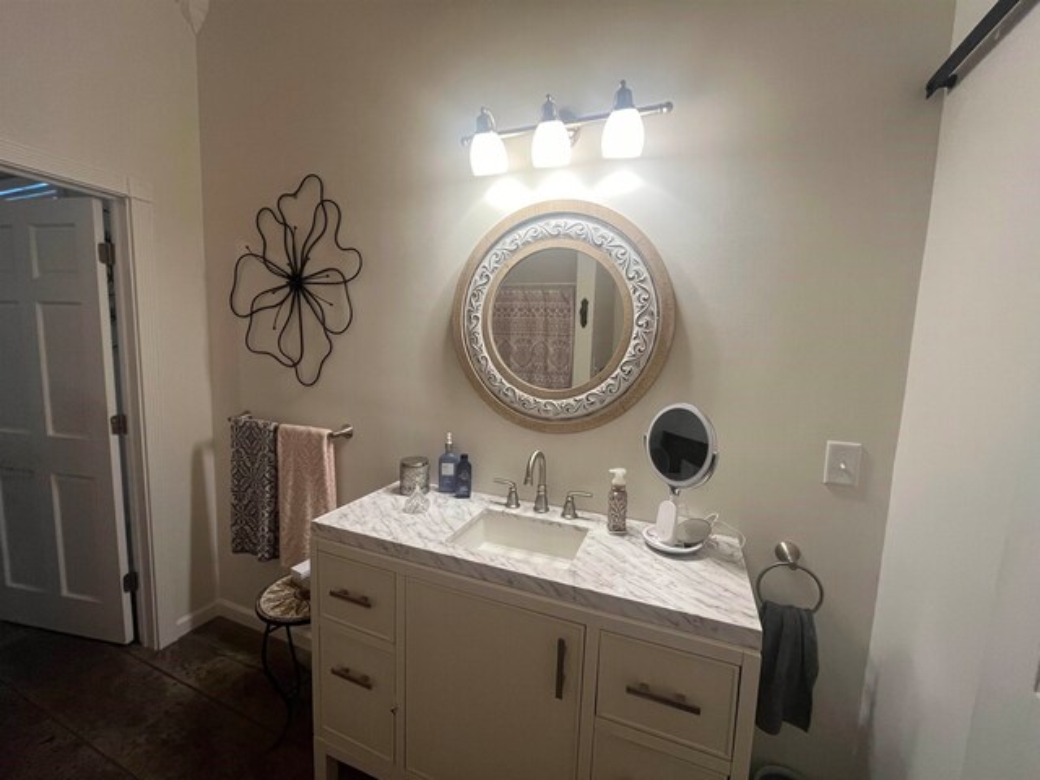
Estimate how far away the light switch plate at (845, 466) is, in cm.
119.9
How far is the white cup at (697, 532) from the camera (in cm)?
121.5
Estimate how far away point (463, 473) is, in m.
1.592
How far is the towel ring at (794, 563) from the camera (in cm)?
123.7
